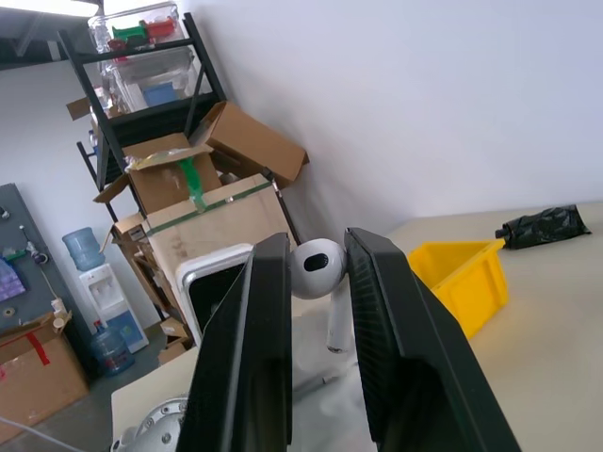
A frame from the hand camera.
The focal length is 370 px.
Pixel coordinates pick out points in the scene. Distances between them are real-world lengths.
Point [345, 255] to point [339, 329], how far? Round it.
3 centimetres
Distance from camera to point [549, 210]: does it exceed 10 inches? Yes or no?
yes
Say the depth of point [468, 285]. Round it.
45 centimetres
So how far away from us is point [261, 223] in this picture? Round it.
114 centimetres
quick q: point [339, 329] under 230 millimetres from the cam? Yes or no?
yes
